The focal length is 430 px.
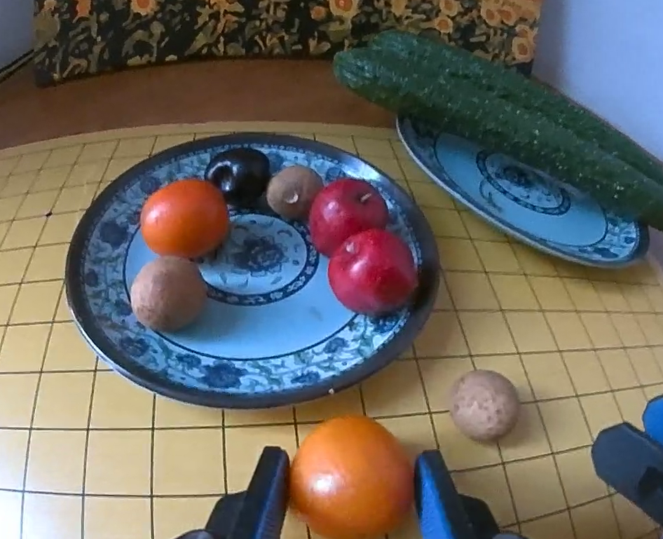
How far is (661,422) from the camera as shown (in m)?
0.11

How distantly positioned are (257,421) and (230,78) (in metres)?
0.28

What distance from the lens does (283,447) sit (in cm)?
12.6

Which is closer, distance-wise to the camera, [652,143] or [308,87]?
[308,87]

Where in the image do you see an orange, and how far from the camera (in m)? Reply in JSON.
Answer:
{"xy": [351, 479], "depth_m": 0.095}

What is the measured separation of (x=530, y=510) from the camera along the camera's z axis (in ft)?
0.39

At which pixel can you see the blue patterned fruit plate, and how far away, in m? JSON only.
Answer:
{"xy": [255, 363], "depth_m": 0.140}

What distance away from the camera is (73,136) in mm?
234

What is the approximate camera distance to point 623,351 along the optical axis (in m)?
0.18

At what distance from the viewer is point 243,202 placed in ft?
0.60

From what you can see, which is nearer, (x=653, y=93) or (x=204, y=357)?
(x=204, y=357)

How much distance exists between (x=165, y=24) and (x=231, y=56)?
0.07m

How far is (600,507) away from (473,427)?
6.9cm

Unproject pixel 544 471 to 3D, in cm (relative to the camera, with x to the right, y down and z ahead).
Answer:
(7.8, 7.1, 13.0)

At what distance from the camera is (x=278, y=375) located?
0.14 metres

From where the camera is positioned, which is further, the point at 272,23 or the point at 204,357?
the point at 272,23

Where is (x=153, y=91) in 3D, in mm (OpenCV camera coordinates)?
(-134, -141, 289)

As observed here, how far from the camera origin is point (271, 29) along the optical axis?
1.104ft

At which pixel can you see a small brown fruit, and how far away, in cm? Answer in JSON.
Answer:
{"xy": [484, 405], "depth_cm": 12.4}

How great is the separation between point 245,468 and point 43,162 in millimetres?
220
